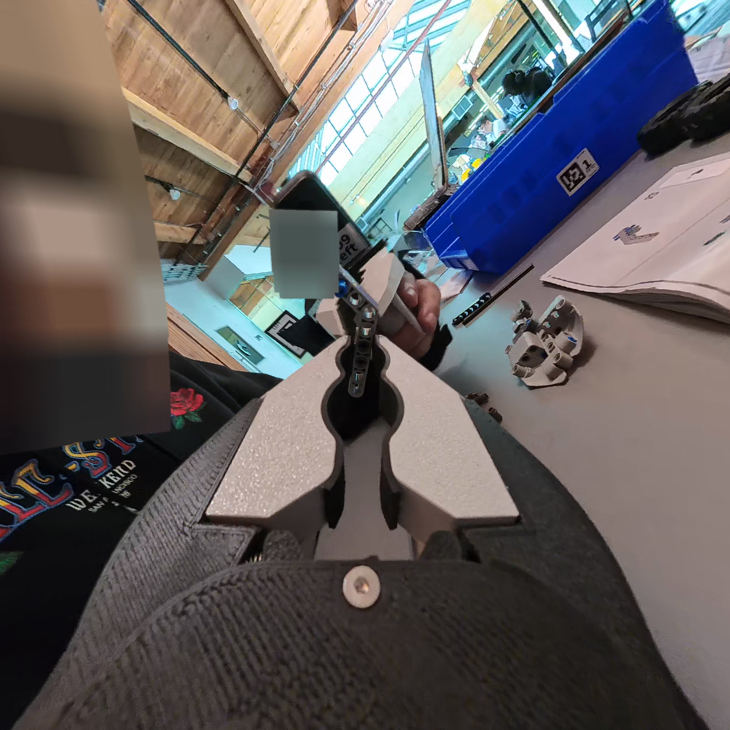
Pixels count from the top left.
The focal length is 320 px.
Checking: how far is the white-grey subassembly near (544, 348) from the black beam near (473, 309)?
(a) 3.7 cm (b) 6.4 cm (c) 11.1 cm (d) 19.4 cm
d
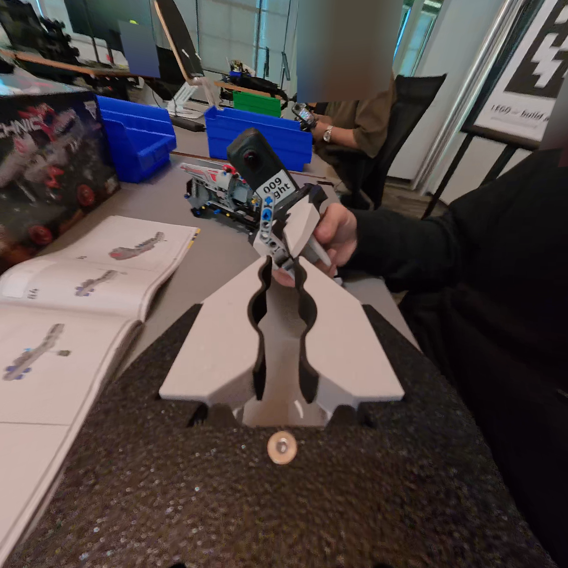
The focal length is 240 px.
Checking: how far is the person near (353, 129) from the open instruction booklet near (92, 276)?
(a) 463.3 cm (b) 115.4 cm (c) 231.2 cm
b
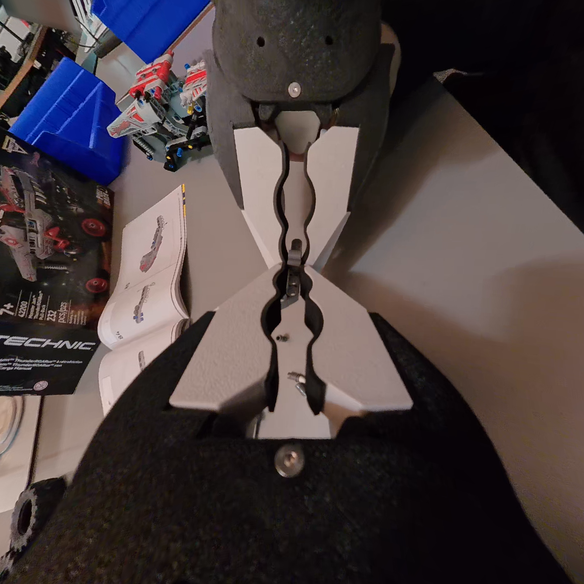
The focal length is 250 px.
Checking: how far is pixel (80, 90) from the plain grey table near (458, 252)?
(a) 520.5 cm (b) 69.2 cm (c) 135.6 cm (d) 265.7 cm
b
